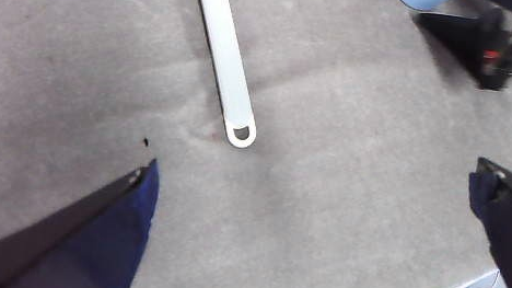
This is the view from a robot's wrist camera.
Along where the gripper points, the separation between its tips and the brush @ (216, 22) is 227 millimetres.
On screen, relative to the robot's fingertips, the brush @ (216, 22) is higher.
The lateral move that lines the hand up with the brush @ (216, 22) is 71 millimetres left.
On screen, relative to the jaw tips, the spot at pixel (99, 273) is lower.
